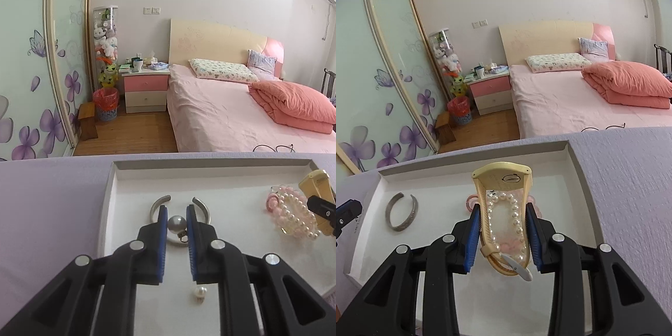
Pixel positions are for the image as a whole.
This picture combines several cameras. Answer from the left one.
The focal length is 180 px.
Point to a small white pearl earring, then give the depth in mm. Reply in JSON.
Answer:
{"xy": [200, 291], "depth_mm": 133}

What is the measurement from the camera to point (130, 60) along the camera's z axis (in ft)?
5.374

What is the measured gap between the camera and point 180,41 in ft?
5.033

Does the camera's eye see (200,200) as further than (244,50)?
No

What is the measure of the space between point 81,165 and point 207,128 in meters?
0.746

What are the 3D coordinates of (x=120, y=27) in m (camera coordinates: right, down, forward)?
(-0.521, -1.465, 1.397)

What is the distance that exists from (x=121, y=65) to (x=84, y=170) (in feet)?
5.713

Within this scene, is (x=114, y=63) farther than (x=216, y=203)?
Yes

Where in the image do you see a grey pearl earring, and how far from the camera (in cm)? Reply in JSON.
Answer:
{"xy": [177, 223], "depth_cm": 11.5}

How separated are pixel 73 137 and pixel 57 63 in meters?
0.647

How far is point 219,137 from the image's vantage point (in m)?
0.828

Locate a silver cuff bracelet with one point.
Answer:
(203, 208)

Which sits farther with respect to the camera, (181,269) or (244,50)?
(244,50)

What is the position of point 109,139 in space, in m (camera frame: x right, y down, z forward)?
(-0.517, -0.248, 1.487)

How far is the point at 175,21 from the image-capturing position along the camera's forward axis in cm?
138.2

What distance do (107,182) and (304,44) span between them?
2994 mm

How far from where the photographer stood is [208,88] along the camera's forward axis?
129.8 cm

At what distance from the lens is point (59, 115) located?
3.721ft

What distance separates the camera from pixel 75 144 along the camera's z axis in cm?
139.7

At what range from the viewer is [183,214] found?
200 millimetres

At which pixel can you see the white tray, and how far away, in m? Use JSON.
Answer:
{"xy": [116, 198], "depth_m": 0.212}
